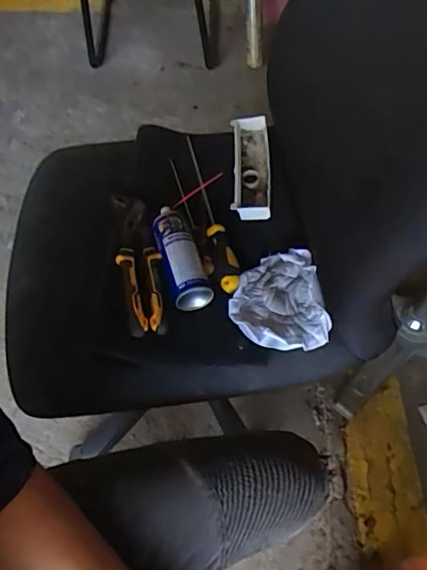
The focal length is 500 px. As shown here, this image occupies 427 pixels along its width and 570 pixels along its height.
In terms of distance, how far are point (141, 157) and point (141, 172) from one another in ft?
0.099

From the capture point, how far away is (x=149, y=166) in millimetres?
812

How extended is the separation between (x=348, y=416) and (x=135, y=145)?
75.4cm

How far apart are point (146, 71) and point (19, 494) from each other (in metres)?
1.605

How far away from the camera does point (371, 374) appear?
3.835 ft

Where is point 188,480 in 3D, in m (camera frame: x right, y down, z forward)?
(-0.027, 0.215, 0.557)

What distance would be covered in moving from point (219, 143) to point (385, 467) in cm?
77.1

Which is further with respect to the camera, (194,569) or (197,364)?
(197,364)

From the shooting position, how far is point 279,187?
761mm

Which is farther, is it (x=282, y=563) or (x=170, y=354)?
(x=282, y=563)

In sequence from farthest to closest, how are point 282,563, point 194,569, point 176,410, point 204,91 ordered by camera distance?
point 204,91 → point 176,410 → point 282,563 → point 194,569

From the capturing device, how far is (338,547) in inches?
39.68

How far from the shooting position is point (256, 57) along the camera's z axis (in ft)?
5.649

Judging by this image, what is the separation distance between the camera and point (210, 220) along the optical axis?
2.485 feet

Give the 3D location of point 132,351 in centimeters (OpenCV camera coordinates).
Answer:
(-10.2, 8.4, 64.0)

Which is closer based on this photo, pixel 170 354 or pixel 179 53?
pixel 170 354

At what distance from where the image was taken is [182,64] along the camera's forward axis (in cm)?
176.3

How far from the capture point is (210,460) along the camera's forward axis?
57.5 centimetres

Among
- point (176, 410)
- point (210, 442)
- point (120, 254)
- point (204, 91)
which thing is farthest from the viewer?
point (204, 91)

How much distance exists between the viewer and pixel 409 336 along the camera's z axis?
3.908 ft

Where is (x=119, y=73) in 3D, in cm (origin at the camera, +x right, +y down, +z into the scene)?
(-34.2, -77.2, 180.0)

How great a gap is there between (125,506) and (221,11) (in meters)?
1.938

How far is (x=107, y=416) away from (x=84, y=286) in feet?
1.670
